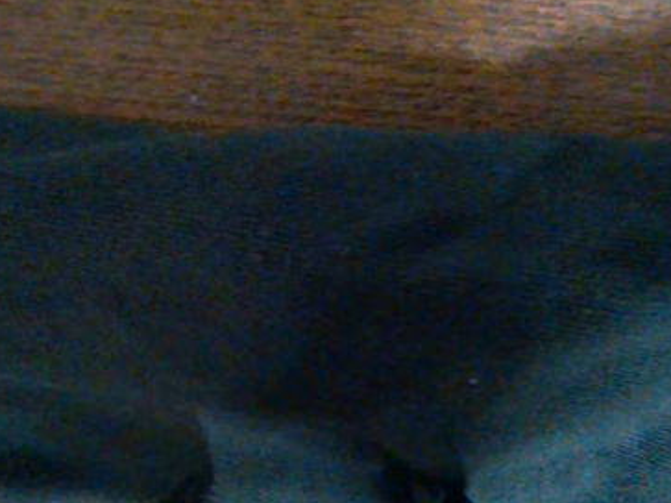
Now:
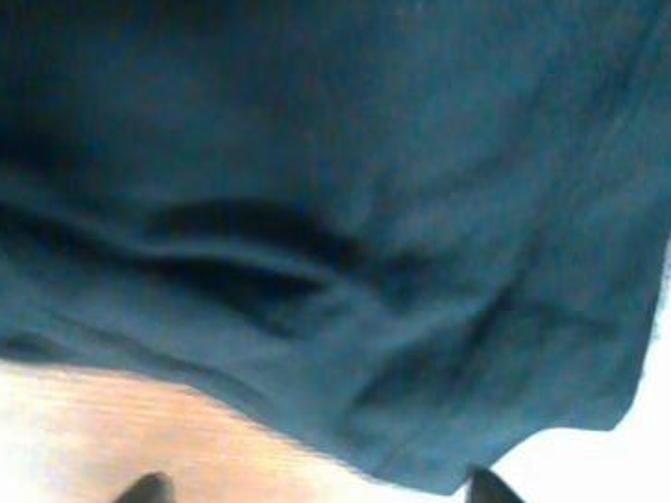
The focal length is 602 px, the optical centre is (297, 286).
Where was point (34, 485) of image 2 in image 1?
out of view
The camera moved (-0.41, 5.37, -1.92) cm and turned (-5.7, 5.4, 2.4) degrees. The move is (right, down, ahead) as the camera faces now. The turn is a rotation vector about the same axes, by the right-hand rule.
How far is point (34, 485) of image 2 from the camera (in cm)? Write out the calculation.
Same point in image 1: out of view, so can't triangulate
Depth ≈ 17.3 cm
